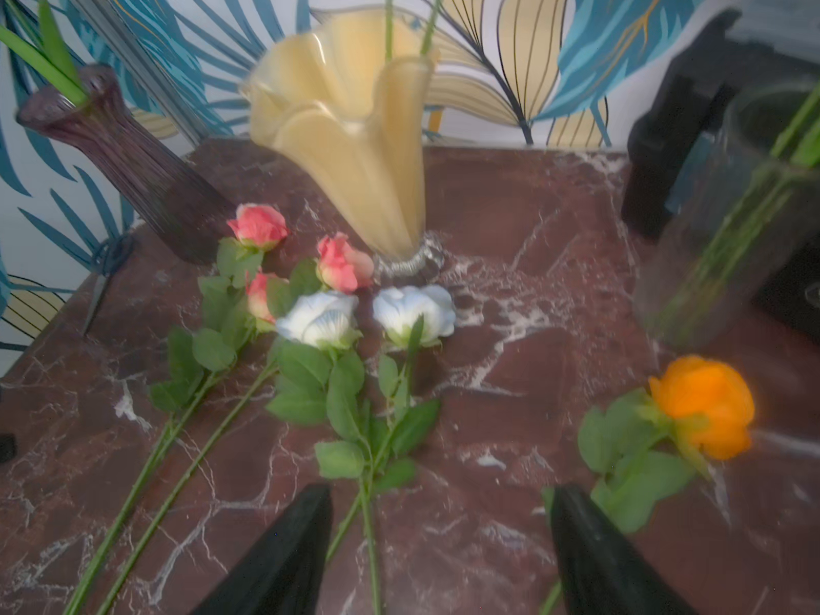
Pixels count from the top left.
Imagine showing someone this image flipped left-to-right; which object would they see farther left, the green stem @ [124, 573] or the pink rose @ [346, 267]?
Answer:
The pink rose
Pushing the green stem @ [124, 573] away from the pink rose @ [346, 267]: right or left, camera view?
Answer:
Left
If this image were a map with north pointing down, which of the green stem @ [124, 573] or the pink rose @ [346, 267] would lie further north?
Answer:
The green stem
